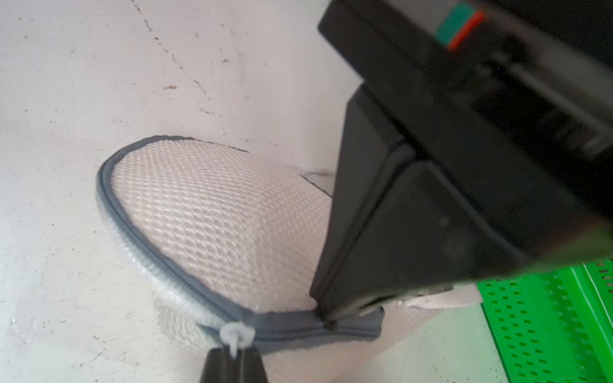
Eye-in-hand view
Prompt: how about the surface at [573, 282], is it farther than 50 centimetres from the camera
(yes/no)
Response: No

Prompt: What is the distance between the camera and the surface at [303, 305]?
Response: The surface at [303, 305] sits about 11.3 centimetres away.

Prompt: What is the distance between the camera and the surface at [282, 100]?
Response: Around 30.5 centimetres.

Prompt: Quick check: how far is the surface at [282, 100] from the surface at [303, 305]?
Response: They're about 22.8 centimetres apart.

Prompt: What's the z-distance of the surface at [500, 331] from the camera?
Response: It's roughly 33.8 centimetres from the lens.

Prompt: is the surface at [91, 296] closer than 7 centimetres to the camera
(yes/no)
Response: No

